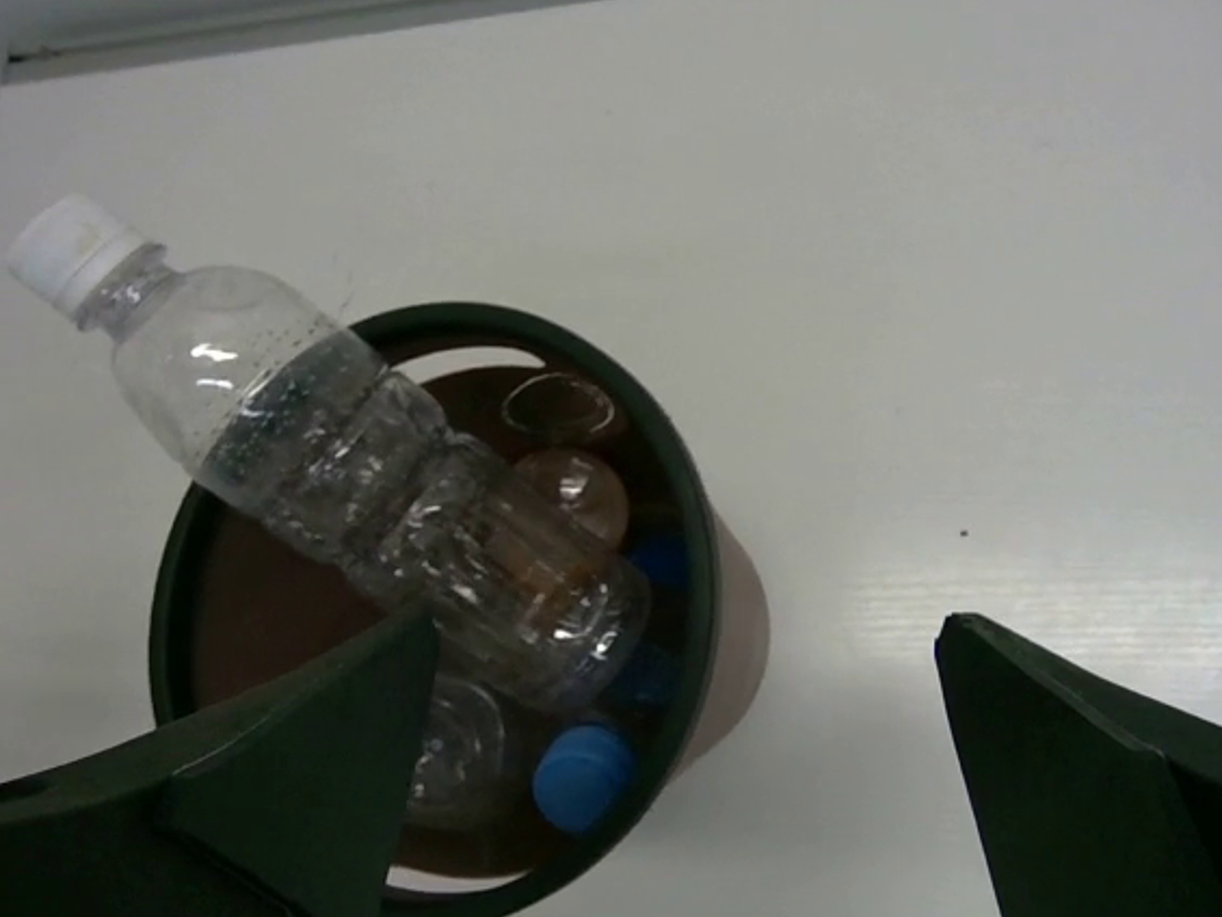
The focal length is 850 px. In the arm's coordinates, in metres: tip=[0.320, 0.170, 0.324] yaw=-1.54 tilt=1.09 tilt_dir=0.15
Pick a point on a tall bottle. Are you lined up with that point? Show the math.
Tall bottle: at (282, 412)
Spot straight below the gripper: (833, 674)
Offset right in the image ≈ -0.117 m
Offset up in the image ≈ 0.063 m
Image right, in the arm's axes = (cos(yaw), sin(yaw)) = (cos(-1.54), sin(-1.54)) = (0.031, -1.000)
Image up, in the arm's axes = (-sin(yaw), cos(yaw)) = (1.000, 0.031)
Move = offset right · image right + offset up · image up = -0.117 · (0.031, -1.000) + 0.063 · (1.000, 0.031) = (0.059, 0.119) m
Goal = tip + move = (0.320, 0.170) + (0.059, 0.119) = (0.379, 0.289) m
Length of the move = √(0.059² + 0.119²) = 0.133 m
Lined up (within 0.02 m)? 0.133 ≥ 0.02, so no
